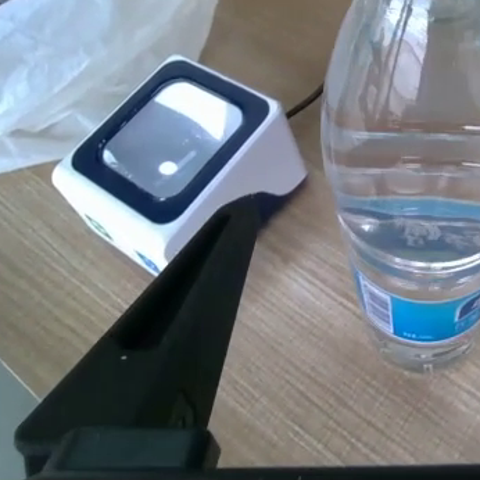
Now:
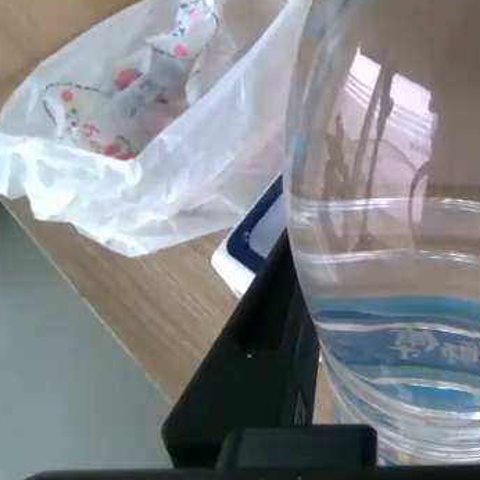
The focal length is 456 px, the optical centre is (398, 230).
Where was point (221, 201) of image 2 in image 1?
[76, 122]
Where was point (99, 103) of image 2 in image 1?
out of view
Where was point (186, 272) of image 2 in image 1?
[27, 201]
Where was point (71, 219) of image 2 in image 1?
out of view
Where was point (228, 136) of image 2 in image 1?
[81, 34]
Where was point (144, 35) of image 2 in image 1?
out of view
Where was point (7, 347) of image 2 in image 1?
out of view
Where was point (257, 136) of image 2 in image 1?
[122, 42]
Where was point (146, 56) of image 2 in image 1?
out of view
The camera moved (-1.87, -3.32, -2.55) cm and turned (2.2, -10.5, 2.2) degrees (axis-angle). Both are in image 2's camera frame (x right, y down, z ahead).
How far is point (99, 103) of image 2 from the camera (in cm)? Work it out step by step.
In image 1: out of view, so can't triangulate
Depth by eye: about 45.8 cm
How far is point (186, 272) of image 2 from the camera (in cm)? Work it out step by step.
In image 1: (27, 201)
Lens distortion: small
Corrected for the turn = (27, 201) rotated by (-2.2, 10.5, -2.2) degrees = (149, 232)
Disparity in y = 232 - 272 = -40 px
Pixels from centre = 232 - 230 = 2 px
Depth = (focal length * move down - pixels from centre * move ahead) / disparity = (456 * (-3.32) - 2 * (-2.55)) / (-40) = (-1513.92 - (-5.1)) / (-40) = -1508.82 / (-40) = 37.7 cm
